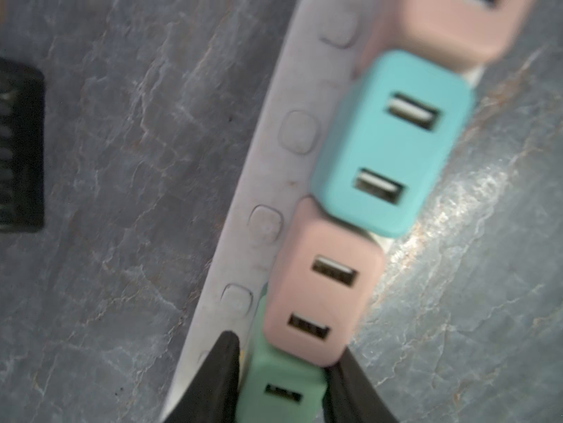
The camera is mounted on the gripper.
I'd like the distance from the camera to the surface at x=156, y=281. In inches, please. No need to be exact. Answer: 6 inches.
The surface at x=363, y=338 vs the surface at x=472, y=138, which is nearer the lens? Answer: The surface at x=472, y=138.
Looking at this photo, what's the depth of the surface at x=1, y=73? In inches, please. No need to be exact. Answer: 5 inches.
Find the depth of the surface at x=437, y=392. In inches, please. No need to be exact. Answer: 6 inches.
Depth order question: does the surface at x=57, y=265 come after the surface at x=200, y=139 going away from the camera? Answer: Yes.
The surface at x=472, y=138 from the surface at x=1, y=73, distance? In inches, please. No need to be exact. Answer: 10 inches.
